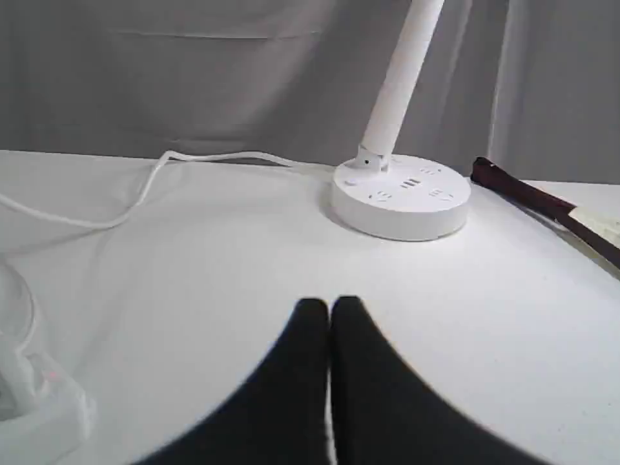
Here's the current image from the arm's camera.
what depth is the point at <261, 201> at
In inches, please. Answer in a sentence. Along the camera's viewing axis, the point at <261, 201> is 24.2 in out.
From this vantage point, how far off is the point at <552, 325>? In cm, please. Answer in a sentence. The range from the camera to the point at <552, 325> is 44.7 cm.
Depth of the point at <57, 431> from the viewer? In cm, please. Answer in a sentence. The point at <57, 431> is at a depth of 31.7 cm.
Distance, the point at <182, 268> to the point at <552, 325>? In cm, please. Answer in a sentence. The point at <552, 325> lies at a distance from the point at <182, 268> of about 30.0 cm.
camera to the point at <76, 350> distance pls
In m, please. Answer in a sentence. The point at <76, 350> has a depth from the camera of 0.405 m.
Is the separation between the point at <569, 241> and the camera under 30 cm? No
